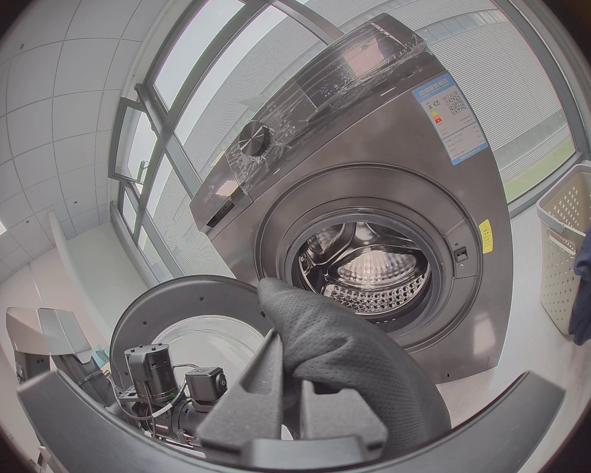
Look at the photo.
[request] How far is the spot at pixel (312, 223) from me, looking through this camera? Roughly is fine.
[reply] approx. 300 millimeters
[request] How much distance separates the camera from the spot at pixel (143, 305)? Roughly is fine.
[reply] approx. 249 millimeters
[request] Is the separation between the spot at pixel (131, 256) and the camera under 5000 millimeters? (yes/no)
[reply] yes
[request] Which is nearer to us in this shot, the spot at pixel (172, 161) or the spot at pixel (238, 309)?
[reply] the spot at pixel (238, 309)
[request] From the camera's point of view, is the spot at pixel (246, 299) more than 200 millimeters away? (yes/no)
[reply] yes
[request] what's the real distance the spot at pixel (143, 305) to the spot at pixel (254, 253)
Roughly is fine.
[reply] approx. 264 millimeters
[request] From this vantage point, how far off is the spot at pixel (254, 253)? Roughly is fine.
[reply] approx. 387 millimeters
